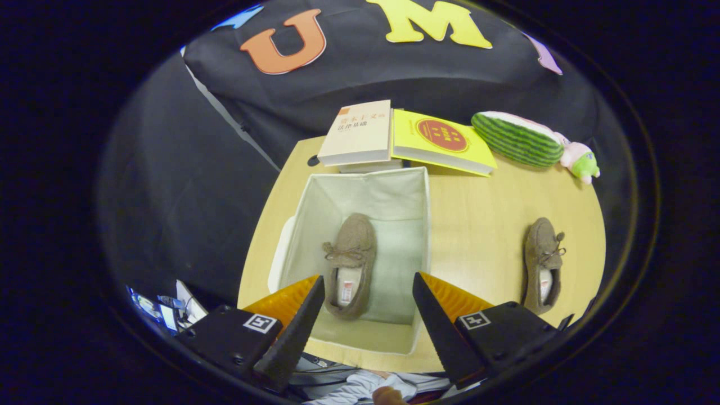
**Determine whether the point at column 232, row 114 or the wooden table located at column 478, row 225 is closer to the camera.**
The wooden table located at column 478, row 225

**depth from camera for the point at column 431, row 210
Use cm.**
36.9 cm

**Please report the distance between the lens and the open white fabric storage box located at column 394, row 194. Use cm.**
29.4 cm

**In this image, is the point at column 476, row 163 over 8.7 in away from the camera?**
Yep

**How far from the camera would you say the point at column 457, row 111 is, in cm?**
48.6 cm

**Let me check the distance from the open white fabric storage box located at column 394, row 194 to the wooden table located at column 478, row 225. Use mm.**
200 mm

